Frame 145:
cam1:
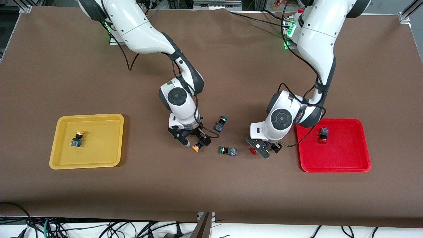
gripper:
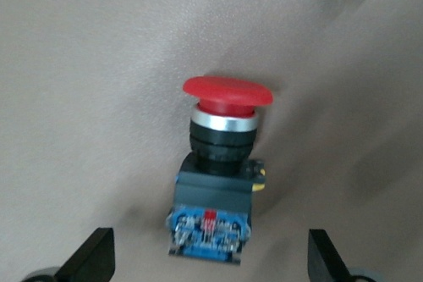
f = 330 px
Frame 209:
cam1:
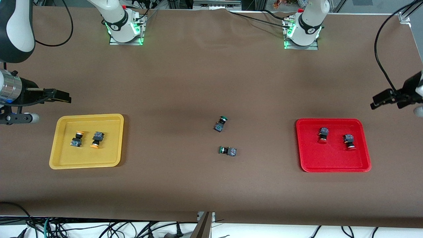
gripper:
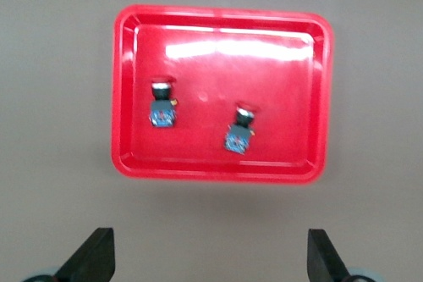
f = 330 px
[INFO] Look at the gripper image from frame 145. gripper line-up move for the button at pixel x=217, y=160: 0 centimeters right, then 4 centimeters up
